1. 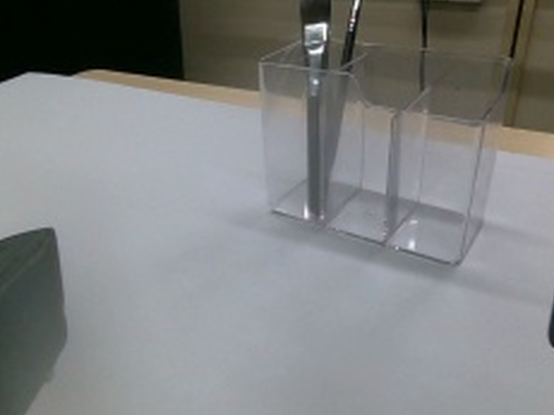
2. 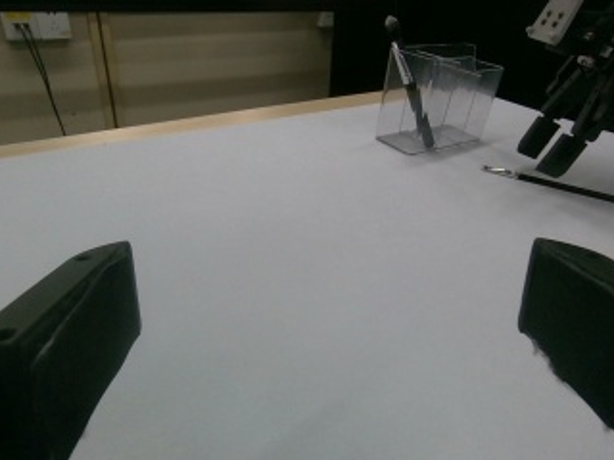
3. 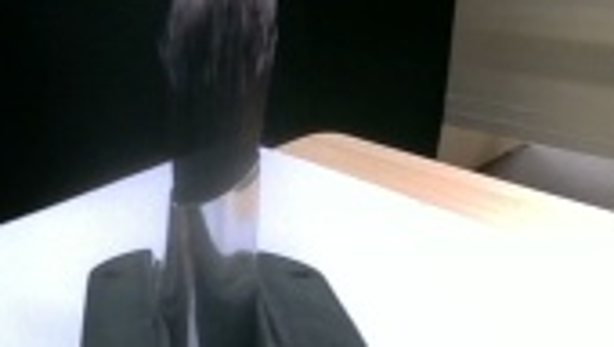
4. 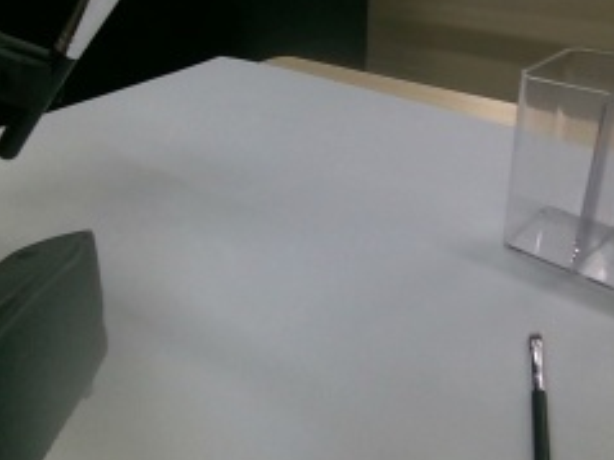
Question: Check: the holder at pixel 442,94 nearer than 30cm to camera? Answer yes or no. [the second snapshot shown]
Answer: No

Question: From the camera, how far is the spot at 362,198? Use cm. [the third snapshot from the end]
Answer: About 36.6cm

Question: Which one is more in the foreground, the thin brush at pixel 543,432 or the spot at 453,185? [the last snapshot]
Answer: The thin brush at pixel 543,432

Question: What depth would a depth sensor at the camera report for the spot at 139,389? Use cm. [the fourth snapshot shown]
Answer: About 24.9cm

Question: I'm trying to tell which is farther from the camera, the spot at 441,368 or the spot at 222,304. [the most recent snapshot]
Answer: The spot at 222,304

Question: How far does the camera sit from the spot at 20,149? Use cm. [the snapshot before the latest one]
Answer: About 110.7cm

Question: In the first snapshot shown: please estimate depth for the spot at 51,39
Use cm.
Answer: About 129.7cm

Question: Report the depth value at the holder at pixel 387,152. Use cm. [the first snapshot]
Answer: About 27.6cm

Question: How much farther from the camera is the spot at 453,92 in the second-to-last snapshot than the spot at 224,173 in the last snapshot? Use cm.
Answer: 142.0cm

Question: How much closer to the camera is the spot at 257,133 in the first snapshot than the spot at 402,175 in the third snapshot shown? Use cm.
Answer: 15.0cm

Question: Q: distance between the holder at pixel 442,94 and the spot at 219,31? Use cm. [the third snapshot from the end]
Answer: About 130.5cm

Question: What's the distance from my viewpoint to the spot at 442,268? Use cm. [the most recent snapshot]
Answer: About 30.4cm

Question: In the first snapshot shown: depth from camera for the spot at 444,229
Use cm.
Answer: About 28.0cm

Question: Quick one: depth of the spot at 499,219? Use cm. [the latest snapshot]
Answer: About 34.0cm

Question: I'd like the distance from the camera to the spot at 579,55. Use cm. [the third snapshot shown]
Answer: About 161.9cm

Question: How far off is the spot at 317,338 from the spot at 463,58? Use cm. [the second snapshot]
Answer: About 37.5cm

